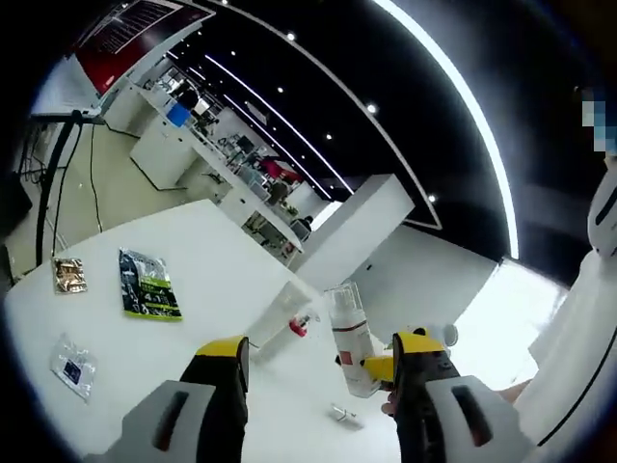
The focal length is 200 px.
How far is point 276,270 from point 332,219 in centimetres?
237.6

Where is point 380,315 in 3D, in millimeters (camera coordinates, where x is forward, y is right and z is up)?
(2929, 971, -1113)

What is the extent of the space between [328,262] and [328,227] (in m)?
0.567

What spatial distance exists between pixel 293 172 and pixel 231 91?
3188 mm

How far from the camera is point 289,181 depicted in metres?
4.704

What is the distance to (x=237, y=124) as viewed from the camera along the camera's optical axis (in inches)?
183.42

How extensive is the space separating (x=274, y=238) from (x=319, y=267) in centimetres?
104.4

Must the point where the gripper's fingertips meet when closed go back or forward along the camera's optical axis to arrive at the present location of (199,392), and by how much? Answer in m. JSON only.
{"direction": "back", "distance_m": 0.074}

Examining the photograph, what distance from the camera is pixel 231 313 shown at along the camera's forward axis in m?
0.438

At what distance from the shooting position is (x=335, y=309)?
18.5cm

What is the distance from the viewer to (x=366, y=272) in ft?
12.491

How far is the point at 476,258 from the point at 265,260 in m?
2.939

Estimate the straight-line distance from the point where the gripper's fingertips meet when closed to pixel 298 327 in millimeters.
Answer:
262

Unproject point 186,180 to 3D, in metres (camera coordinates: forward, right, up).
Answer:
(2.745, -2.172, 1.048)

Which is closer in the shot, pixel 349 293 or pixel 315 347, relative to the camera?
pixel 349 293

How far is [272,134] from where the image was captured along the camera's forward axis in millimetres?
4583

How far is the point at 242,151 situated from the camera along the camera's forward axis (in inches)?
191.02

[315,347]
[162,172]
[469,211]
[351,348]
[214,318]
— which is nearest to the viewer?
[351,348]

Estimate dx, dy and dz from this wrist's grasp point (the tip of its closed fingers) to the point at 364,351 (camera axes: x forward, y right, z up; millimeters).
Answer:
(43, 46, -49)

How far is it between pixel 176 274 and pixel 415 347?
0.457 m

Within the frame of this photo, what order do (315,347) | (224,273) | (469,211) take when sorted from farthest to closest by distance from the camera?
(469,211) > (315,347) > (224,273)

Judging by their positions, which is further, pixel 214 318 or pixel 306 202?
pixel 306 202

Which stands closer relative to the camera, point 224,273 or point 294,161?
point 224,273

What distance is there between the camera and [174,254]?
0.408m

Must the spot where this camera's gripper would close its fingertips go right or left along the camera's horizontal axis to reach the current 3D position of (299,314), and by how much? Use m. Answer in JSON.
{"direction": "left", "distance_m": 0.033}

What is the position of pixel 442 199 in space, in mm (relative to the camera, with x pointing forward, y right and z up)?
(2651, 1901, 689)

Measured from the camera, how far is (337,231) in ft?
9.525
